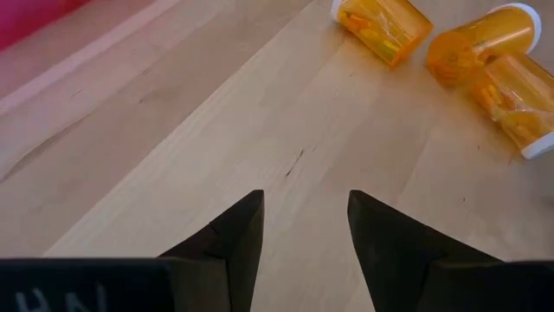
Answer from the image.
Q1. Aligning with the white cap near <533, 16>. Lateral correction? Vertical correction?
A: right: 18.0 cm, up: 8.5 cm B: left: 18.0 cm, down: 8.5 cm C: right: 18.0 cm, down: 8.5 cm D: left: 18.0 cm, up: 8.5 cm
A1. A

